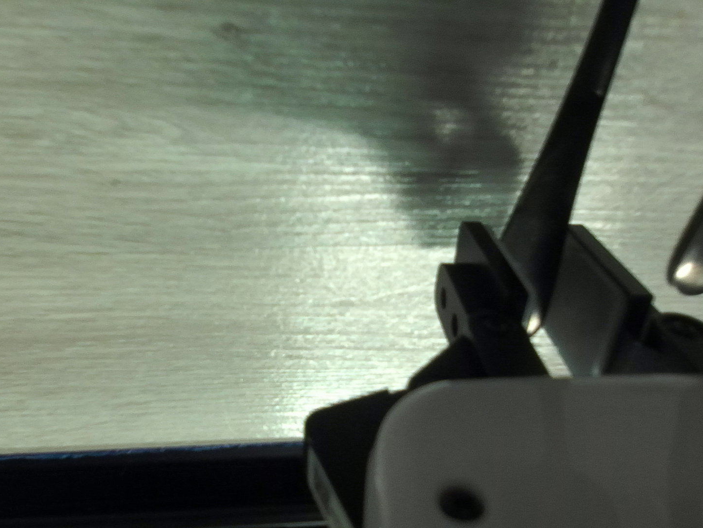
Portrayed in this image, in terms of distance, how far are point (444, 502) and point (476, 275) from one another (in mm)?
81

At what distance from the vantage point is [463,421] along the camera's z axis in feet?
0.249

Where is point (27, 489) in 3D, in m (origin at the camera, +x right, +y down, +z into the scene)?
(-0.137, 0.096, 0.213)

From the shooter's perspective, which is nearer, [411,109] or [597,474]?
[597,474]

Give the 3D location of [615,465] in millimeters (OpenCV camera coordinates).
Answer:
(34, 26, 70)

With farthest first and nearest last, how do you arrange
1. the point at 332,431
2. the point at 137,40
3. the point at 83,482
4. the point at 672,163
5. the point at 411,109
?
the point at 83,482 > the point at 672,163 > the point at 411,109 > the point at 137,40 > the point at 332,431

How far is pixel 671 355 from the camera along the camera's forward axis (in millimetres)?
113

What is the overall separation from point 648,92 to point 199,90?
12.6 centimetres

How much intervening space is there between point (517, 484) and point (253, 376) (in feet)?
0.466

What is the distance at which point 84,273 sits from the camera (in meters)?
0.160

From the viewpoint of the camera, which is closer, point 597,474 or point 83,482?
point 597,474

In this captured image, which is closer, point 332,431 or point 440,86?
point 332,431

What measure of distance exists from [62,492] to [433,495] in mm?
211

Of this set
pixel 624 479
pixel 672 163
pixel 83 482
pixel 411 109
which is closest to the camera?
pixel 624 479

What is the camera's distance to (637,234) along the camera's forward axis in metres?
0.187

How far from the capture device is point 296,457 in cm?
22.9

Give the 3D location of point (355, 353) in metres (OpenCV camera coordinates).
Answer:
(0.001, 0.033, 0.198)

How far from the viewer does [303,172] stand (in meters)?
0.153

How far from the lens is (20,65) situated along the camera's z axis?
0.406 feet

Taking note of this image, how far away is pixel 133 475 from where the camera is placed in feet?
0.715

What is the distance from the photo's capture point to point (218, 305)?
175mm

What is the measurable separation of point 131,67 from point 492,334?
108mm

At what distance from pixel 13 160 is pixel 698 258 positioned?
22.2 cm
